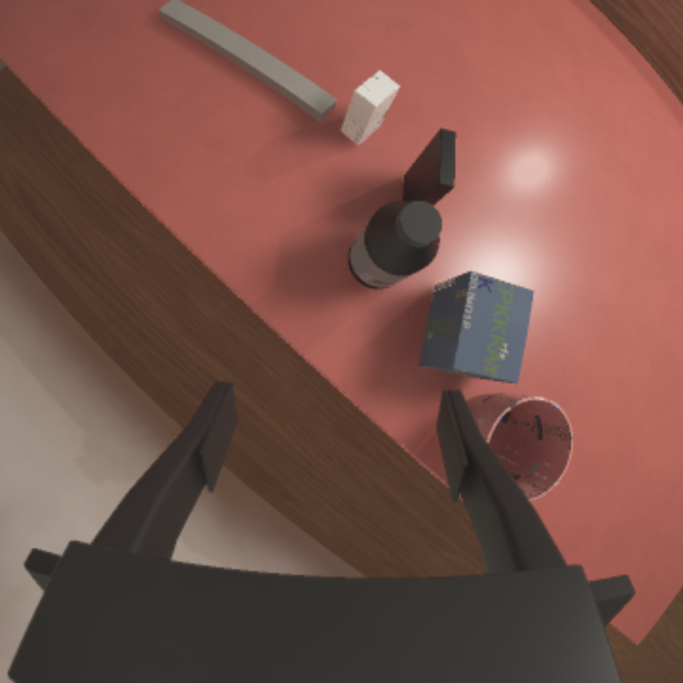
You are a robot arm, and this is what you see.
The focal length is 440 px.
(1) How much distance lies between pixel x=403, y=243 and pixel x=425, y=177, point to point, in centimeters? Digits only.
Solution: 9.0
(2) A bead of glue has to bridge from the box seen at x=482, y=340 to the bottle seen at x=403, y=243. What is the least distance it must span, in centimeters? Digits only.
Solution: 3.3
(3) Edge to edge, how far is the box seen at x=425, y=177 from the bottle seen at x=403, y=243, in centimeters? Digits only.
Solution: 1.8
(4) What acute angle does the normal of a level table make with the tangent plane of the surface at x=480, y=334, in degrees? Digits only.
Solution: 90
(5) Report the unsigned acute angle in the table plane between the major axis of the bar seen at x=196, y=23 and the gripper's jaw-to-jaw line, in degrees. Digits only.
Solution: 36
